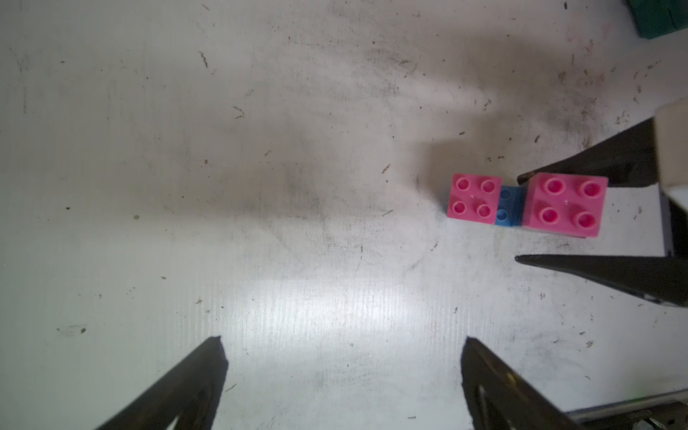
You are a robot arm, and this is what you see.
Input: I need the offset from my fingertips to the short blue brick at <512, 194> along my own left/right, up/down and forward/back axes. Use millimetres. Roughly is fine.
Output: Right 135 mm, then up 16 mm, then forward 114 mm.
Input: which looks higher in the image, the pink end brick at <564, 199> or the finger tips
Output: The pink end brick at <564, 199>.
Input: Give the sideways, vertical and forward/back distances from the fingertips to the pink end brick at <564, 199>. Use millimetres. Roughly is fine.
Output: Right 148 mm, then up 25 mm, then forward 84 mm.
